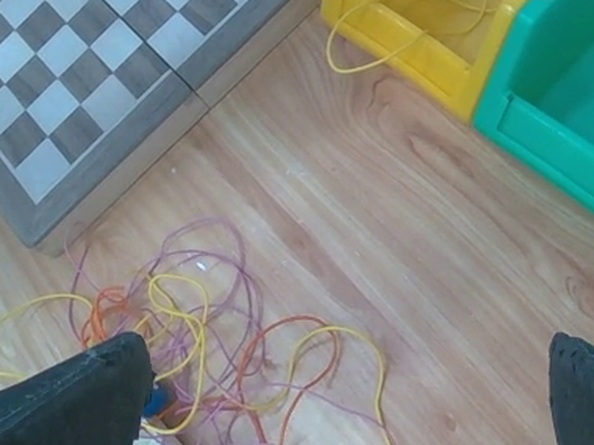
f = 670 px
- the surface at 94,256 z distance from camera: 448mm
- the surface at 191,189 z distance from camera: 440mm
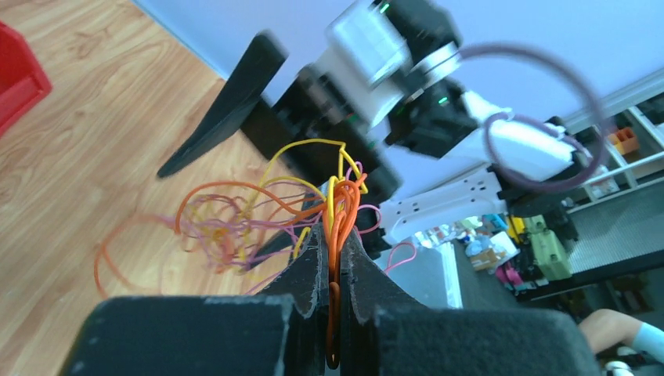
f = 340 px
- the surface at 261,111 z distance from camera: 259mm
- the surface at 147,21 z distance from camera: 594mm
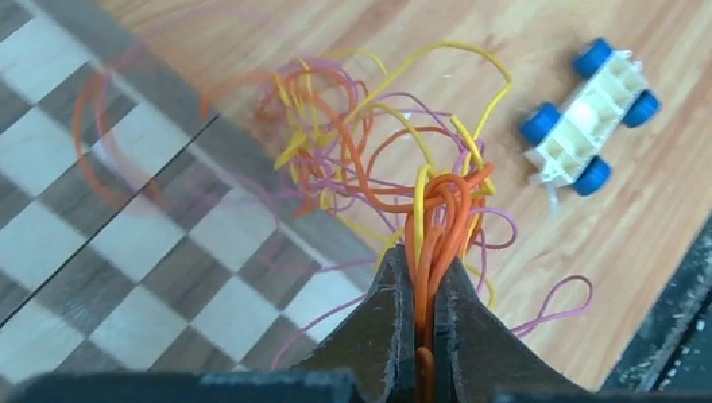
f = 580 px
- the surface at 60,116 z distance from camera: 285mm
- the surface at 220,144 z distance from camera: 300mm
